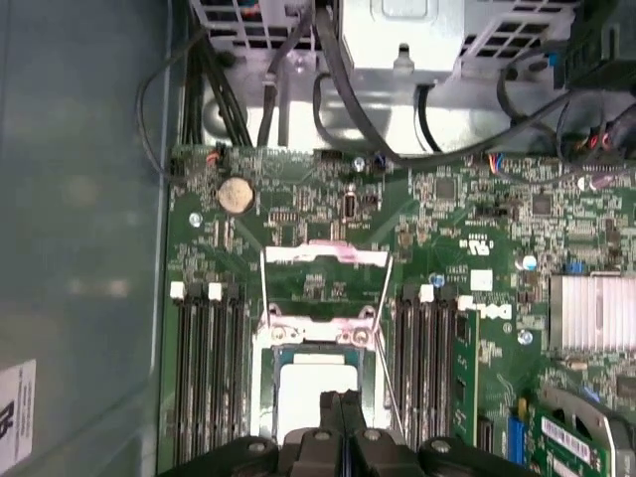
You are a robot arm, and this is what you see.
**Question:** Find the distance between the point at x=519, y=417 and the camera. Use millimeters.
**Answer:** 221 millimeters.

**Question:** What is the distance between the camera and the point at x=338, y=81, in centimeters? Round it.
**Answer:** 17 centimeters.

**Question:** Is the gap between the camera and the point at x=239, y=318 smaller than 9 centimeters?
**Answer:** No.

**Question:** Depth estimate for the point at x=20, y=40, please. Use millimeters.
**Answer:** 113 millimeters.

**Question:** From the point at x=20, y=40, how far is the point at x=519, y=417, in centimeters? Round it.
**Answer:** 28 centimeters.

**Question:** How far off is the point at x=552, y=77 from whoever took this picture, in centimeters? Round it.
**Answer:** 25 centimeters.

